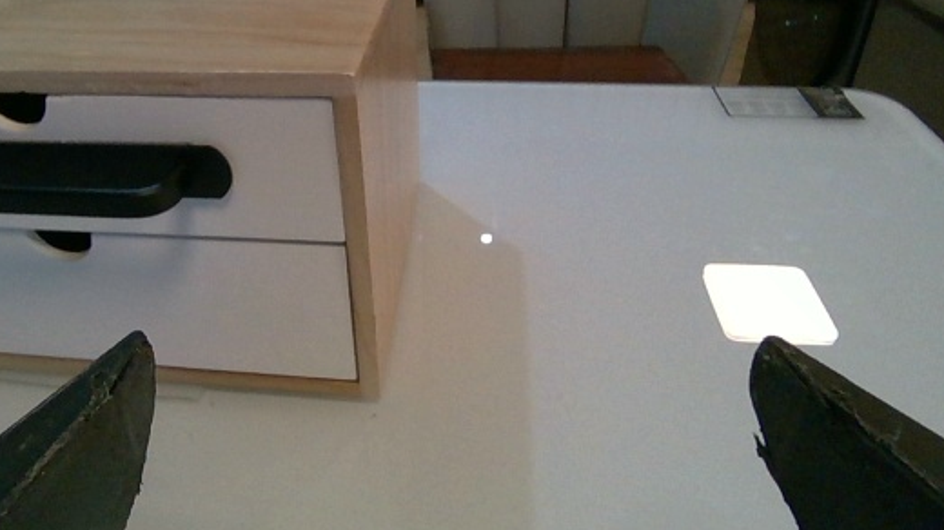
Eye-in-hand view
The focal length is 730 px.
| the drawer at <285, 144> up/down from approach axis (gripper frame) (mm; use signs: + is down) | 77 |
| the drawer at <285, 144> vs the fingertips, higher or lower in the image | higher |
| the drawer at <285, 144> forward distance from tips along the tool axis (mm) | 227 |
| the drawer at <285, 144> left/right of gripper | left |
